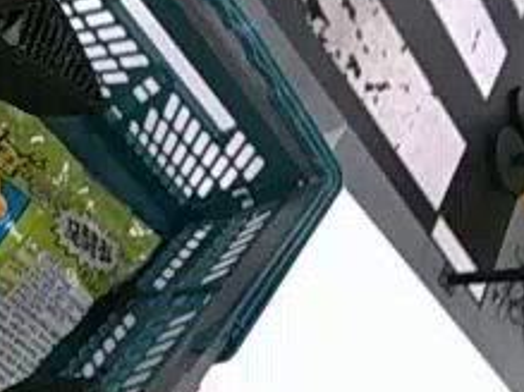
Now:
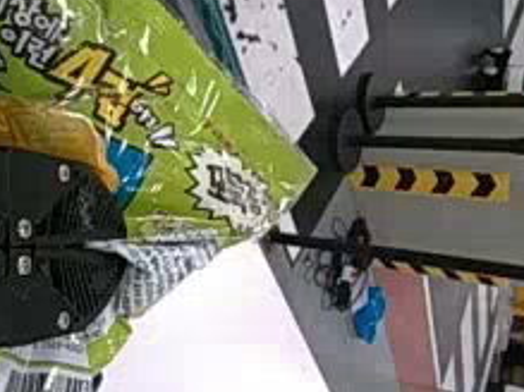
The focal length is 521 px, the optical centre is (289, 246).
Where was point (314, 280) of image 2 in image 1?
[510, 319]
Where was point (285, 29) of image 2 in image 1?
[414, 69]
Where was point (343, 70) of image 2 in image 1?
[485, 92]
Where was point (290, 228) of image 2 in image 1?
[468, 266]
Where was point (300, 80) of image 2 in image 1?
[440, 113]
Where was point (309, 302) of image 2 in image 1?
[509, 345]
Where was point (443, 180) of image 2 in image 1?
out of view
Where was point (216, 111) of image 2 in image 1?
moved
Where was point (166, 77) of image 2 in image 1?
moved
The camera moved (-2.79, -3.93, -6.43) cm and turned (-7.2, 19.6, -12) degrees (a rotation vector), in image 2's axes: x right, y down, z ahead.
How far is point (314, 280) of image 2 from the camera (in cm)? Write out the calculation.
In image 1: (510, 319)
Lens distortion: small
Corrected for the turn = (510, 319) rotated by (7.2, -19.6, 12) degrees = (308, 273)
Shift in y = 273 − 280 = -7 px, too small to triangulate
Estimated depth ≈ 264.3 cm
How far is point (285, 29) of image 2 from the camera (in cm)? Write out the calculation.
In image 1: (414, 69)
Lens distortion: small
Corrected for the turn = (414, 69) rotated by (7.2, -19.6, 12) degrees = (277, 12)
Shift in y = 12 − 29 = -17 px
Pixels from centre = 12 − 246 = -234 px
Depth = (focal length × move down − pixels from centre × move ahead) / shift = (521 × (-3.93) − (-234) × (-6.43)) / (-17) = (-2047.53 − 1504.62) / (-17) = -3552.15 / (-17) = 209.0 cm
